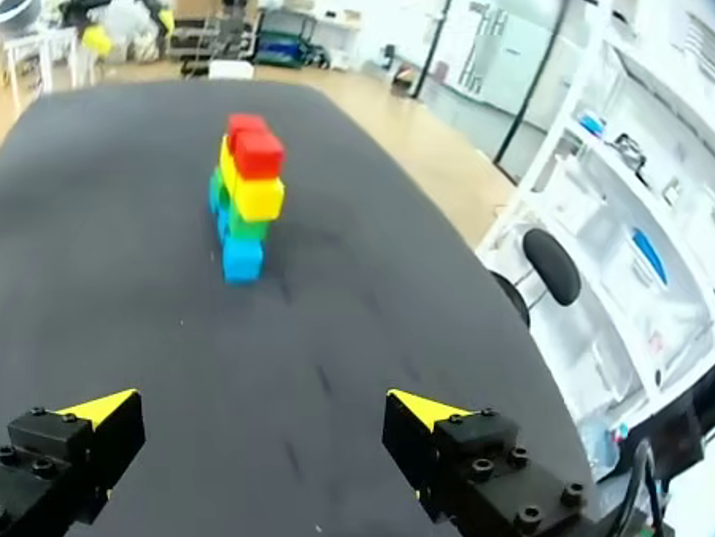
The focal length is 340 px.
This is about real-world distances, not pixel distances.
The point at (305, 385) from the point at (140, 62), distance? Roughly is fine.
378 centimeters

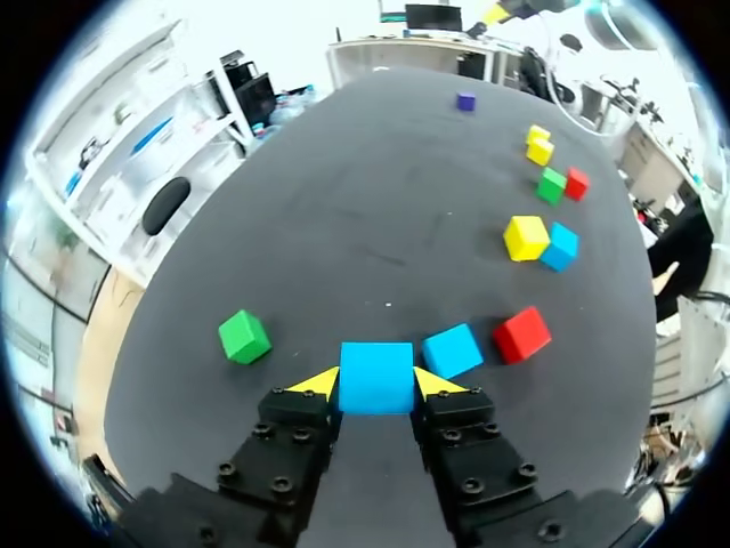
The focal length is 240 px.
The point at (327, 194) from the blue cube at (375, 376), distance? Roughly is fine.
23 centimeters

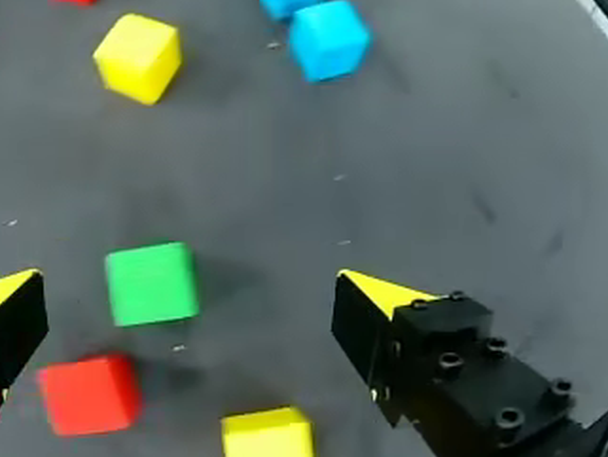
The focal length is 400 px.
The point at (205, 306) from the point at (154, 196), distance? Roughly is fine.
6 centimeters

